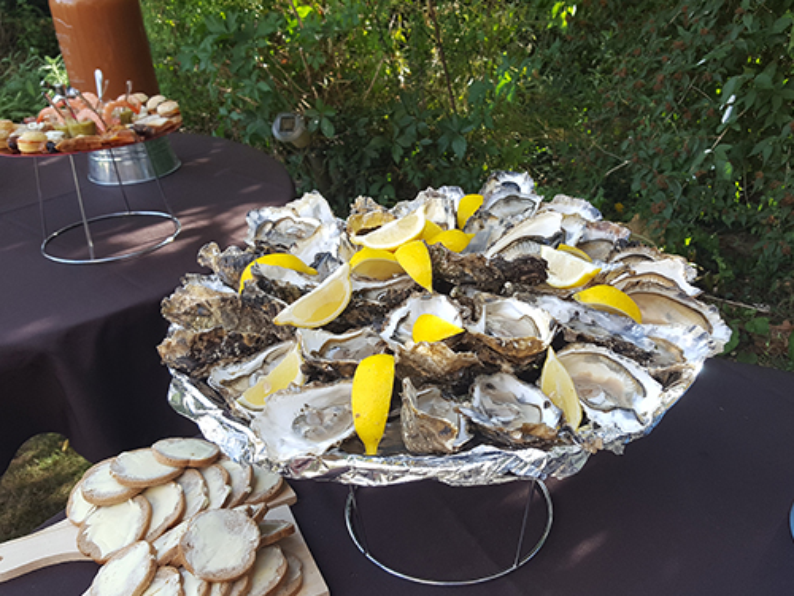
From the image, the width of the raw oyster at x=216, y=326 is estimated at 7 centimeters.
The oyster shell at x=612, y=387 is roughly 5 centimeters across.
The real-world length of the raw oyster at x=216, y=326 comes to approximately 10 centimeters.
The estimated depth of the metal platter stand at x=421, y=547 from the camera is 69 centimeters.
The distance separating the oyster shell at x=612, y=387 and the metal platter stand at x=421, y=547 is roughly 21 centimeters.
